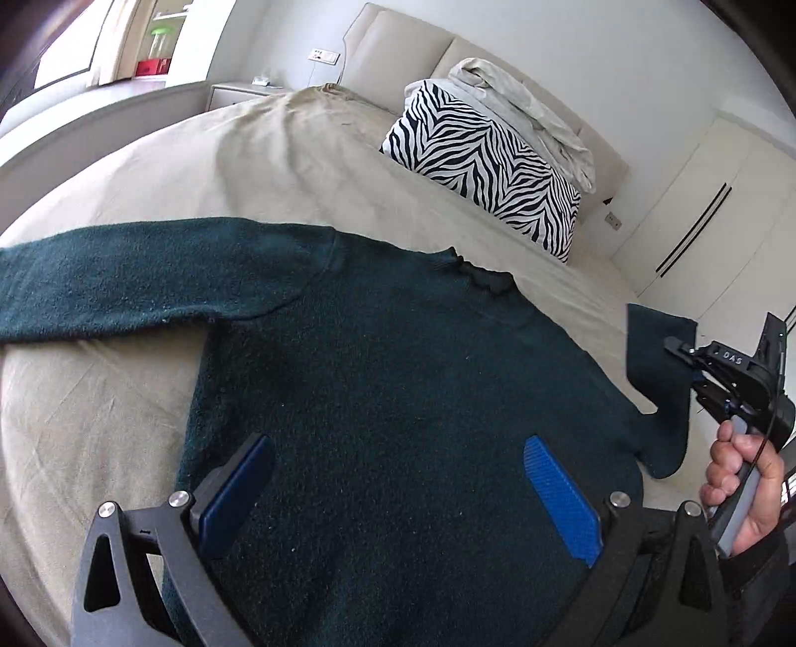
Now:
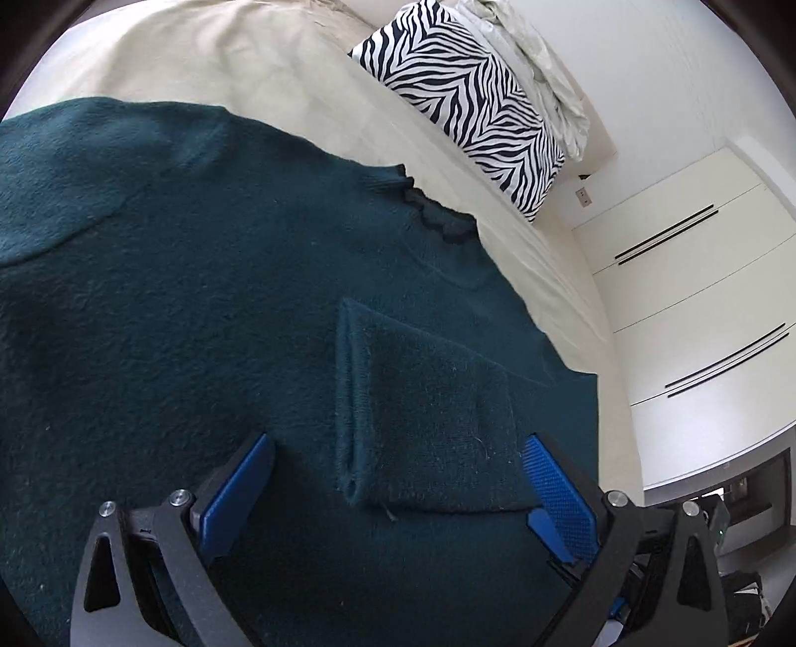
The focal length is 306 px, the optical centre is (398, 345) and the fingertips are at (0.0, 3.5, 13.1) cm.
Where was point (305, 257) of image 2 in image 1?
[409, 318]
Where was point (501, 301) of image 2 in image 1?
[545, 331]
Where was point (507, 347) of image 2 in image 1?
[553, 362]
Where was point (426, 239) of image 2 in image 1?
[480, 297]
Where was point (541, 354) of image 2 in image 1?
[585, 367]
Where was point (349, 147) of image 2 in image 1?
[413, 239]
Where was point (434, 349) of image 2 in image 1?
[497, 372]
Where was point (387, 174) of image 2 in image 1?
[444, 257]
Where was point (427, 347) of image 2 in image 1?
[492, 371]
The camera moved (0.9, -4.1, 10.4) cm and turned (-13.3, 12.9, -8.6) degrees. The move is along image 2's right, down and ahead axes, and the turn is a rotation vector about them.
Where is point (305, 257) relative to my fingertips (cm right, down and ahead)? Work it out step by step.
Same point in image 1: (409, 318)
Lens distortion: too large to triangulate
Estimated depth ≈ 15.1 cm
Right of the camera ≈ -4.9 cm
Down from the camera ≈ -4.6 cm
From the fingertips = (right, down, depth) − fingertips = (-4.9, -4.6, 15.1) − (0.0, 3.5, 13.1) = (-4.9, -8.1, 2.0) cm
Between the fingers? no
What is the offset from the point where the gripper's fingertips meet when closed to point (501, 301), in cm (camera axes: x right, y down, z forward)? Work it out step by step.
Same point in image 1: (545, 331)
Lens distortion: too large to triangulate
Estimated depth ≈ 30.7 cm
Right of the camera ≈ 10.9 cm
Down from the camera ≈ -4.6 cm
From the fingertips = (right, down, depth) − fingertips = (10.9, -4.6, 30.7) − (0.0, 3.5, 13.1) = (10.9, -8.1, 17.6) cm
Between the fingers? no
